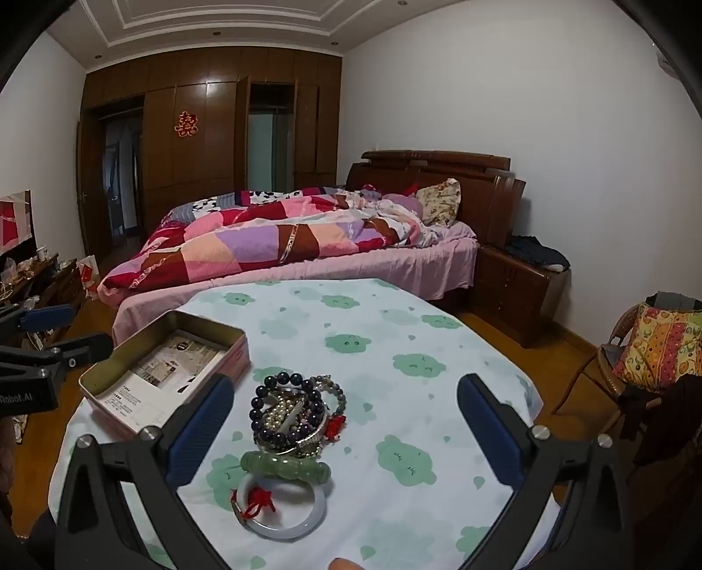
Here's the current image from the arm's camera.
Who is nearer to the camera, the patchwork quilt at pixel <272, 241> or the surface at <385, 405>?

The surface at <385, 405>

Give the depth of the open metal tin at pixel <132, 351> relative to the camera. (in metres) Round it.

0.28m

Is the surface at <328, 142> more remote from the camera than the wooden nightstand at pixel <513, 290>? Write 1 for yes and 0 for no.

1

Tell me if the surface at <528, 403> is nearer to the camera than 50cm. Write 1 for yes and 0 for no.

1

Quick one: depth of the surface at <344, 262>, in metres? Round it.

1.16m

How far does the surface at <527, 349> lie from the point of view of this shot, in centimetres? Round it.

131cm

